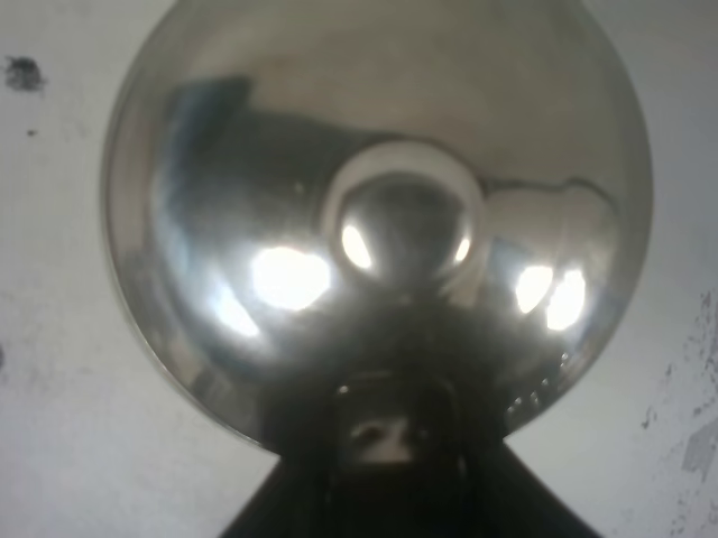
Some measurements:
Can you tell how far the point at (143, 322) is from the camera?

Roughly 0.175m from the viewpoint.

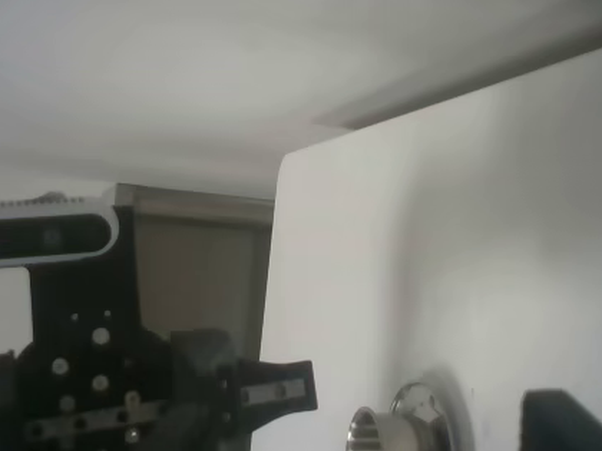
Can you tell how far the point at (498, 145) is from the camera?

Roughly 0.459m from the viewpoint.

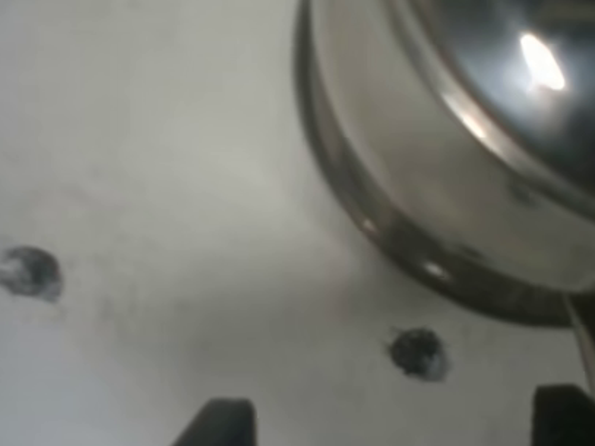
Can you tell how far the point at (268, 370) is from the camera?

Roughly 0.158m from the viewpoint.

